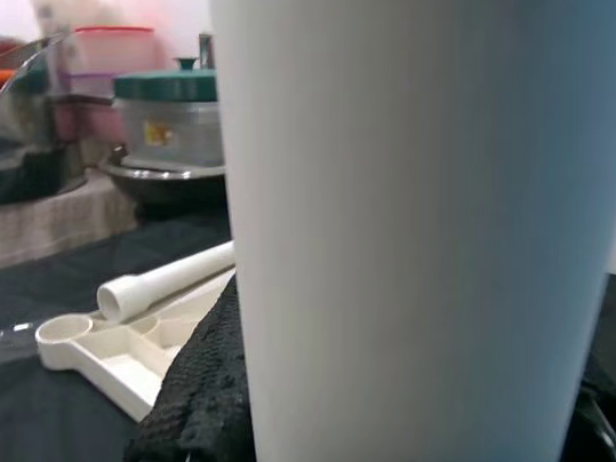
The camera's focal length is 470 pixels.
Point (226, 414) appears at a camera distance of six centimetres.
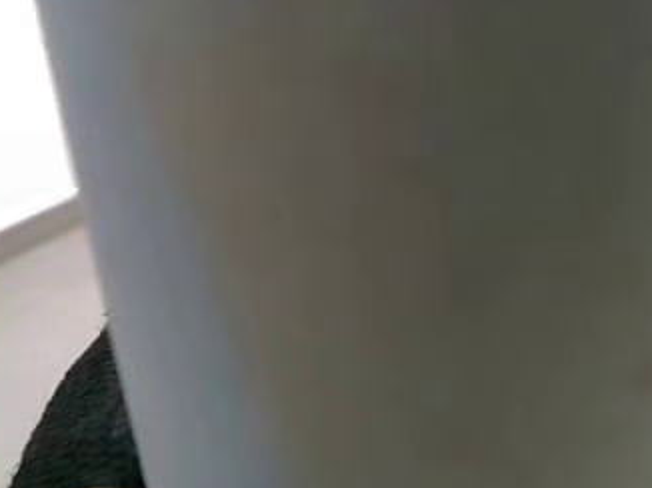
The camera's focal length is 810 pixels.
The leg at pixel (483, 157) appears at a camera distance of five centimetres.
